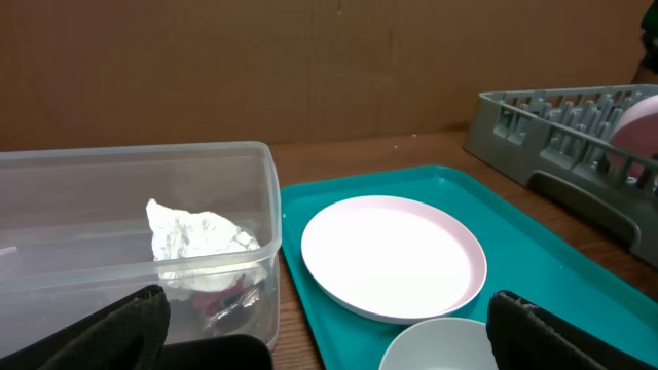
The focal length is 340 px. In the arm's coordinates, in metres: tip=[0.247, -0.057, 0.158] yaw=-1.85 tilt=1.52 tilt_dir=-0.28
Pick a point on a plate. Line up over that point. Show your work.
Plate: pixel (394, 256)
Going straight down, the gripper lands: below the image
Offset right in the image ≈ 0.076 m
Offset up in the image ≈ 0.209 m
Image right, in the arm's axes = (cos(yaw), sin(yaw)) = (cos(-1.85), sin(-1.85)) = (-0.276, -0.961)
Image up, in the arm's axes = (-sin(yaw), cos(yaw)) = (0.961, -0.276)
Move = offset right · image right + offset up · image up = 0.076 · (-0.276, -0.961) + 0.209 · (0.961, -0.276) = (0.180, -0.131) m
Goal = tip + move = (0.247, -0.057) + (0.180, -0.131) = (0.427, -0.188) m
Distance to move = √(0.180² + (-0.131)²) = 0.223 m
Lined up before moving (within 0.02 m)? 0.223 ≥ 0.02, so no
